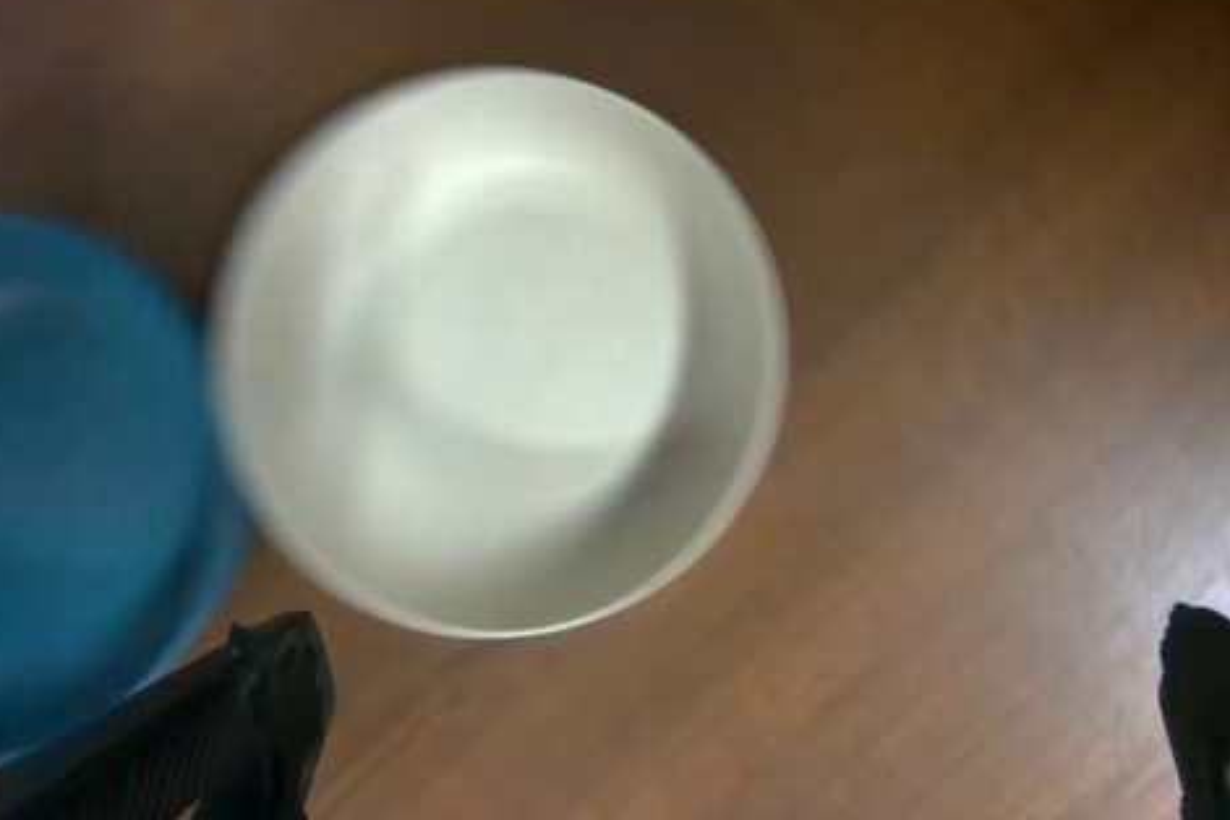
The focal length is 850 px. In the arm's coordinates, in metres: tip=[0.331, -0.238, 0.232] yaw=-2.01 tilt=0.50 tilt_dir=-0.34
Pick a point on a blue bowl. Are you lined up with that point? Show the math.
Blue bowl: pixel (69, 510)
Going straight down, the gripper lands at: (760, 476)
Offset right in the picture ~ -0.290 m
Offset up in the picture ~ -0.019 m
Picture right, in the arm's axes = (cos(yaw), sin(yaw)) = (cos(-2.01), sin(-2.01)) = (-0.425, -0.905)
Picture up, in the arm's axes = (-sin(yaw), cos(yaw)) = (0.905, -0.425)
Move = offset right * picture right + offset up * picture up = -0.290 * (-0.425, -0.905) + (-0.019) * (0.905, -0.425) = (0.106, 0.271) m
Target = tip + move = (0.331, -0.238) + (0.106, 0.271) = (0.437, 0.033) m
Distance to move = sqrt(0.106**2 + 0.271**2) = 0.291 m
Lined up (within 0.02 m)? 0.291 >= 0.02, so no
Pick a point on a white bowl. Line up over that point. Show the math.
White bowl: pixel (500, 338)
Going straight down, the gripper lands at: (760, 476)
Offset right in the picture ~ -0.106 m
Offset up in the picture ~ 0.054 m
Picture right, in the arm's axes = (cos(yaw), sin(yaw)) = (cos(-2.01), sin(-2.01)) = (-0.425, -0.905)
Picture up, in the arm's axes = (-sin(yaw), cos(yaw)) = (0.905, -0.425)
Move = offset right * picture right + offset up * picture up = -0.106 * (-0.425, -0.905) + 0.054 * (0.905, -0.425) = (0.094, 0.073) m
Target = tip + move = (0.331, -0.238) + (0.094, 0.073) = (0.425, -0.165) m
Distance to move = sqrt(0.094**2 + 0.073**2) = 0.119 m
Lined up to begin with (within 0.02 m)? 0.119 >= 0.02, so no
